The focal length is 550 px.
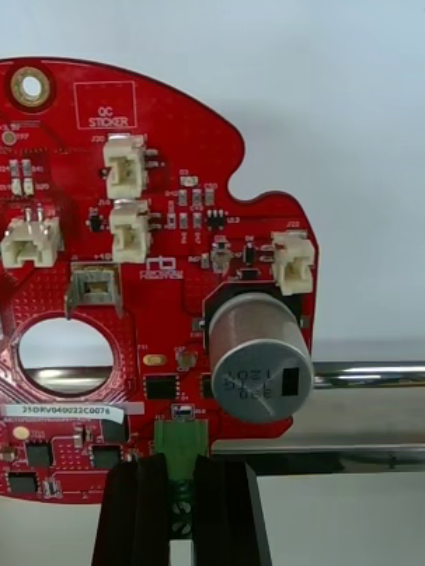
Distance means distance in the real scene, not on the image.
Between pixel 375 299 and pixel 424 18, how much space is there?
0.094 meters

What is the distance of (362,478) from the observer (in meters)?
0.244

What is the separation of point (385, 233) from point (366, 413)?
6.3 cm

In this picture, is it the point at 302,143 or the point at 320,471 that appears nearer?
the point at 302,143

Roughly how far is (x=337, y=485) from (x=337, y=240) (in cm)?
11.3

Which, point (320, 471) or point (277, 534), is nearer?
point (320, 471)

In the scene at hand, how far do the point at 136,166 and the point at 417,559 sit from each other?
0.829 feet

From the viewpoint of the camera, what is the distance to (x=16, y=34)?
0.144 metres

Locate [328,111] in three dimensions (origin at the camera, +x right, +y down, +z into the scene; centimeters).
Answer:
(3.6, -5.3, 16.7)

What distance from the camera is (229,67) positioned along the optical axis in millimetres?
157

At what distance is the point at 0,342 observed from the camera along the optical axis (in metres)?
0.112

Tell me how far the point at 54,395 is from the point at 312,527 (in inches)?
6.83

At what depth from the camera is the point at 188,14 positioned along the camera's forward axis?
0.148 m

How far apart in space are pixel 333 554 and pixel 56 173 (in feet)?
0.755

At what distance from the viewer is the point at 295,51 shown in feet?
0.515

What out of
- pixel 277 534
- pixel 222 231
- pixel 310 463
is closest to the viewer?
pixel 222 231

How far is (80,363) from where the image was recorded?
0.648 feet

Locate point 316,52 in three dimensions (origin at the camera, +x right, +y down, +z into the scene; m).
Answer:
(0.031, -0.068, 0.158)

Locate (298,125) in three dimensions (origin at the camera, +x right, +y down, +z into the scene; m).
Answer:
(0.026, -0.049, 0.167)

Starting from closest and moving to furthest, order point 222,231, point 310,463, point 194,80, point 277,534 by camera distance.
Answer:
point 222,231 → point 194,80 → point 310,463 → point 277,534

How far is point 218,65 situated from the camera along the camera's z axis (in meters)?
0.156

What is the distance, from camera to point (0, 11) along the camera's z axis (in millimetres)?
141
